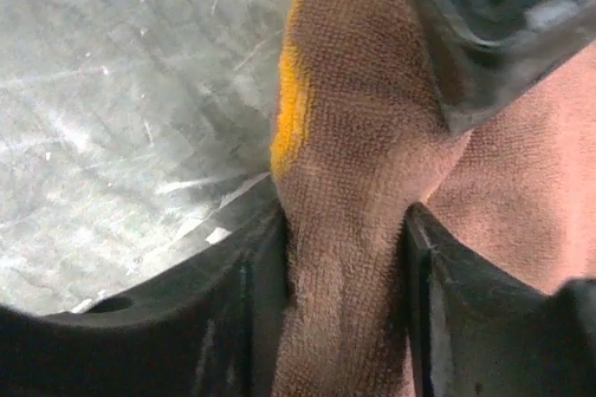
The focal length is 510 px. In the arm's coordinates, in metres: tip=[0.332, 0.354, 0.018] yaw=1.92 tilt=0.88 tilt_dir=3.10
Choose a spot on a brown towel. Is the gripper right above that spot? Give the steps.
Brown towel: pixel (594, 186)
Going straight down, the gripper lands at: (345, 213)
Offset right in the image ≈ 0.094 m
Offset up in the image ≈ 0.003 m
Image right, in the arm's axes = (cos(yaw), sin(yaw)) = (cos(1.92), sin(1.92)) = (-0.342, 0.940)
Image up, in the arm's axes = (-sin(yaw), cos(yaw)) = (-0.940, -0.342)
Move = offset right × image right + offset up × image up = 0.094 × (-0.342, 0.940) + 0.003 × (-0.940, -0.342) = (-0.035, 0.087) m
Target = tip + move = (0.332, 0.354) + (-0.035, 0.087) = (0.297, 0.441) m
Distance to move = √((-0.035)² + 0.087²) = 0.094 m
Lined up (within 0.02 m)? 0.094 ≥ 0.02, so no
